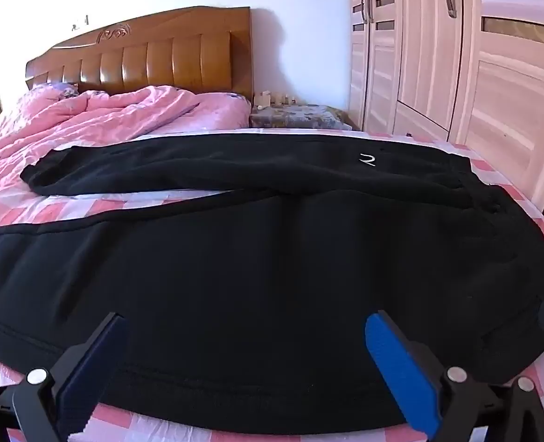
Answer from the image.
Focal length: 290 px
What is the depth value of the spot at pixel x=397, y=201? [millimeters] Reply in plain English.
The spot at pixel x=397, y=201 sits 320 millimeters from the camera.
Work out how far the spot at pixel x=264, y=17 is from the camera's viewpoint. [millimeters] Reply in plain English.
The spot at pixel x=264, y=17 has a depth from the camera of 1469 millimeters.
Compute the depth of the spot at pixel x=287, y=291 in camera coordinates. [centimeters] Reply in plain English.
The estimated depth of the spot at pixel x=287, y=291 from the camera is 23.3 centimeters.
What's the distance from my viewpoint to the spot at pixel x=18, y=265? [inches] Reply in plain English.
From the lens, the spot at pixel x=18, y=265 is about 9.6 inches away.
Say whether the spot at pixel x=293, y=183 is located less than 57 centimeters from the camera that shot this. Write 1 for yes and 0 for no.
1
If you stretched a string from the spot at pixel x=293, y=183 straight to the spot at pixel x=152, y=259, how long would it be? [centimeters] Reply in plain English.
The 3D distance between the spot at pixel x=293, y=183 and the spot at pixel x=152, y=259 comes to 18.3 centimeters.
